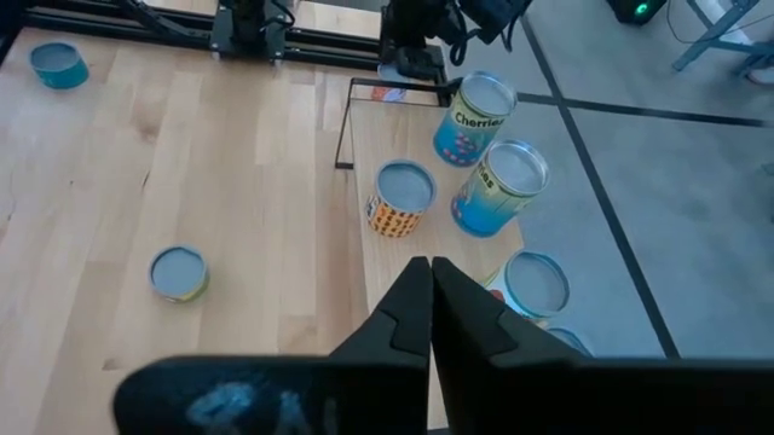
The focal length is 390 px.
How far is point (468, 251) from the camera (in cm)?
44.8
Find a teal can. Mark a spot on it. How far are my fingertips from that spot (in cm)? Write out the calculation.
Where the fingertips would meet: at (423, 281), depth ≈ 10.9 cm
Teal can: at (57, 64), depth ≈ 58.1 cm
Ahead = object depth - fingertip depth = 58.1 - 10.9 = 47.2 cm
Right of the fingertips ≈ -50.4 cm
Down from the fingertips ≈ -24.4 cm
Total distance = √(ahead² + right² + down²) = √(47.2² + (-50.4)² + (-24.4)²) = 73.2 cm
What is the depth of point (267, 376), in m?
0.03
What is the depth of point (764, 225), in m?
2.16
